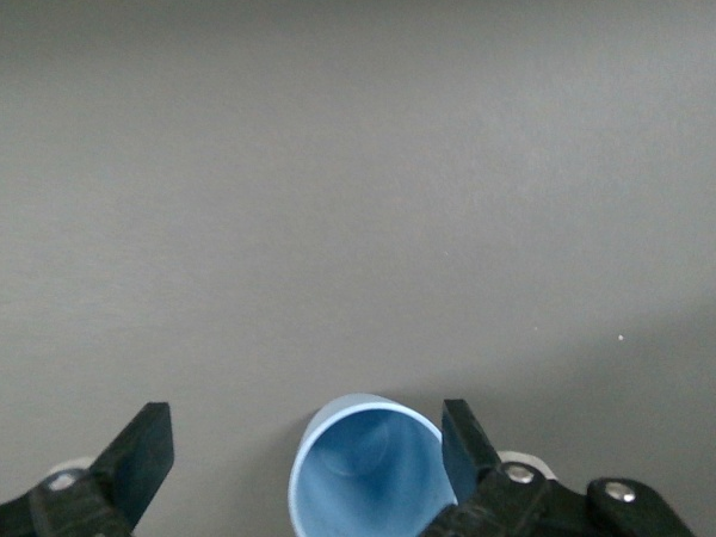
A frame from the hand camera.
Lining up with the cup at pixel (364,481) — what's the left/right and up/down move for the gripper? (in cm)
Right: 2.8 centimetres / down: 9.8 centimetres
